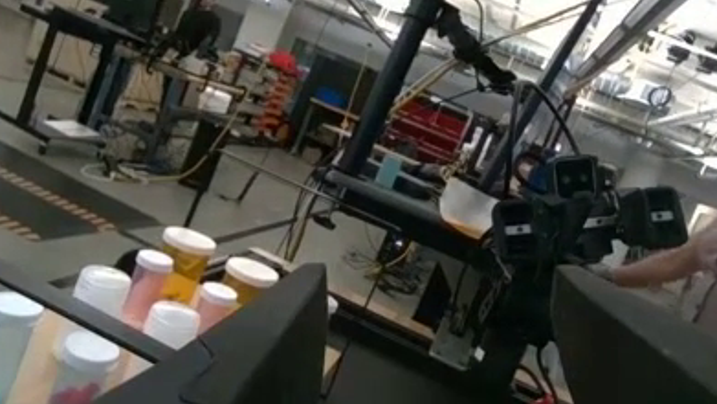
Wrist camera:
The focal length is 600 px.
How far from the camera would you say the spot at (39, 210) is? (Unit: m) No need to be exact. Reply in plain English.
The spot at (39, 210) lies at roughly 2.4 m from the camera.

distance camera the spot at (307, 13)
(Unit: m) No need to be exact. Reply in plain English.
From the lens, the spot at (307, 13) is about 4.2 m away.

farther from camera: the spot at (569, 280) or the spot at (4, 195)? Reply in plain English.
Comparing how far the spot at (569, 280) and the spot at (4, 195) are from the camera, the farther is the spot at (4, 195).

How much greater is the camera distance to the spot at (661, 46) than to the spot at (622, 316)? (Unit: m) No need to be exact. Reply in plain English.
From the camera, the spot at (661, 46) is more distant than the spot at (622, 316) by 3.8 m.

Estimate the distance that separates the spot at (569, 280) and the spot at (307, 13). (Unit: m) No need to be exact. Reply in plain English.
The straight-line distance between the spot at (569, 280) and the spot at (307, 13) is 4.4 m.

